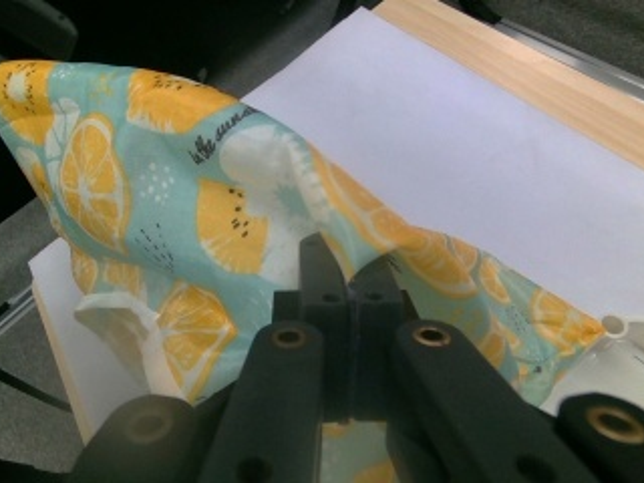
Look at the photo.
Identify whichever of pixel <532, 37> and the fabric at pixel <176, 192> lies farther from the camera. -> Pixel <532, 37>.
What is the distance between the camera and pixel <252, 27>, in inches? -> 56.7 in.
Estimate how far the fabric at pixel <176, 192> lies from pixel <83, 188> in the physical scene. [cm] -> 5.0 cm.
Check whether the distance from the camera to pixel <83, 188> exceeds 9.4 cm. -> Yes.
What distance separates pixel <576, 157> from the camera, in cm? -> 38.6 cm.
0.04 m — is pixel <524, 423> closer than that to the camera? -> No.
